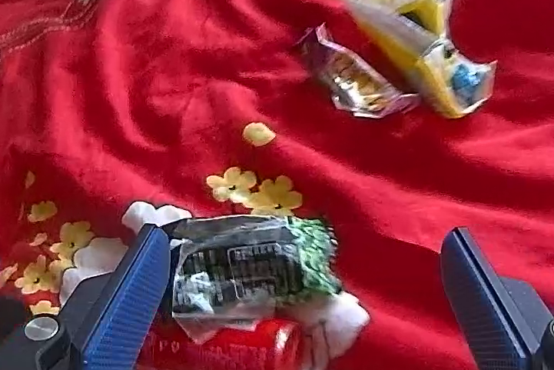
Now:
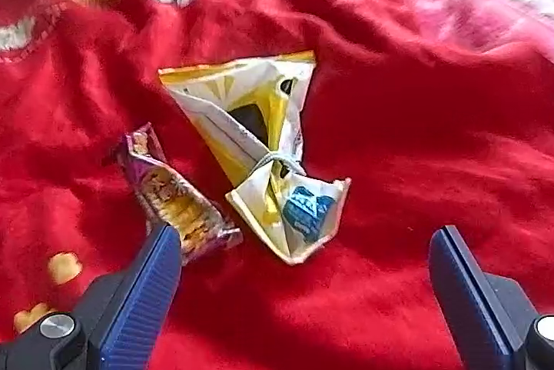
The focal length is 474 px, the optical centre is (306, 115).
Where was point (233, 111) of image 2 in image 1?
[400, 14]
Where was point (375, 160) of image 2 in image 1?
[505, 55]
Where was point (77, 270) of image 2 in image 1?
[272, 135]
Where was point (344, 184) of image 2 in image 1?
[491, 65]
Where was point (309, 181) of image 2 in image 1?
[466, 62]
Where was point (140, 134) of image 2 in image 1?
[322, 29]
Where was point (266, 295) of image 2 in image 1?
[442, 138]
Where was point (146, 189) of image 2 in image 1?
[330, 71]
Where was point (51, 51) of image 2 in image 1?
out of view
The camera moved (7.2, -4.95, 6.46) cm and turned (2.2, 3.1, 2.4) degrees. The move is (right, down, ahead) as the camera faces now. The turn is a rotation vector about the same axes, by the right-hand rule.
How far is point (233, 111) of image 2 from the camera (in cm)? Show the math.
Match in image 1: (400, 14)
Lens distortion: small
Without the rotation = (400, 14) rotated by (-2.2, -3.1, -2.4) degrees = (369, 30)
Disparity in x = 369 − 233 = 136 px
Pixels from centre = 369 − 306 = 63 px
Depth = (focal length × move right − pixels from centre × move ahead) ÷ disparity = (474 × 7.2 − 63 × 6.46) ÷ 136 = (3412.8 − 406.98) ÷ 136 = 3005.82 ÷ 136 = 22.1 cm
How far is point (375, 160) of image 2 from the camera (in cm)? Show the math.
Match in image 1: (505, 55)
Lens distortion: too large to triangulate
Depth ≈ 20.4 cm
